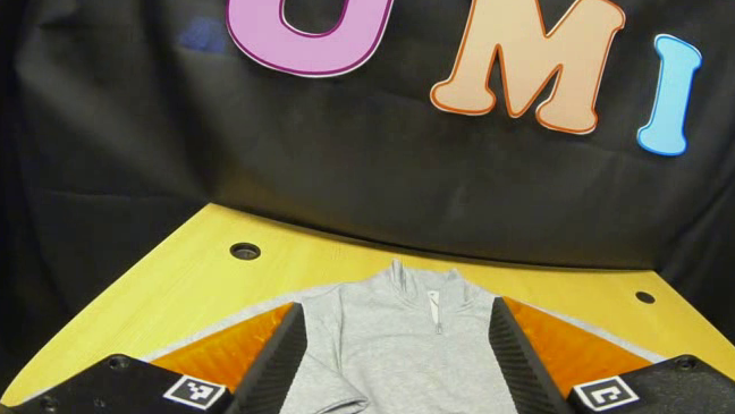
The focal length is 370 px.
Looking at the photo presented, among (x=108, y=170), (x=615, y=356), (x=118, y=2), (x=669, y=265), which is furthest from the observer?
(x=669, y=265)

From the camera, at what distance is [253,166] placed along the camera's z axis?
2.047 feet

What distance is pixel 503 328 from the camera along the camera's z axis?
0.131 m

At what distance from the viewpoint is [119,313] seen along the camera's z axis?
373 mm

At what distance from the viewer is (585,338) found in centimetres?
10.5

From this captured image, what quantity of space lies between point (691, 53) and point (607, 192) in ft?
1.162

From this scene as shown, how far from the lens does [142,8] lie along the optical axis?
451mm

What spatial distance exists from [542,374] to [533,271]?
0.636 metres

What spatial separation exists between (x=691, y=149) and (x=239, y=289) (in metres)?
0.855

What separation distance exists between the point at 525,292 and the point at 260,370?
1.954 feet

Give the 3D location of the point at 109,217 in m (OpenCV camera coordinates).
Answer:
(-0.516, 0.048, 0.596)

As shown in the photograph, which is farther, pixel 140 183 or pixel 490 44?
pixel 140 183

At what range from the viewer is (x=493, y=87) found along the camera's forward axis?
1.648ft

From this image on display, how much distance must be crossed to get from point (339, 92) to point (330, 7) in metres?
0.153

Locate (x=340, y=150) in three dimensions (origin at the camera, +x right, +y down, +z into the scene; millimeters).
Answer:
(-44, -104, 587)

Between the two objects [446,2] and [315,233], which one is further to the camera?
[315,233]

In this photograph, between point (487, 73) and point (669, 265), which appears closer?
point (487, 73)

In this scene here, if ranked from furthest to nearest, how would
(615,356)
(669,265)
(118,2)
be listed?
(669,265)
(118,2)
(615,356)

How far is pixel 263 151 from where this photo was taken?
1.990 feet

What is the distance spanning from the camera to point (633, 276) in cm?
66.2

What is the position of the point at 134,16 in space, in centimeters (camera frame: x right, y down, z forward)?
(-42.4, -34.7, 45.5)

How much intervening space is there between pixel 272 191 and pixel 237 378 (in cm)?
57.6

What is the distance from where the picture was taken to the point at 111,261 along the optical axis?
63.4cm
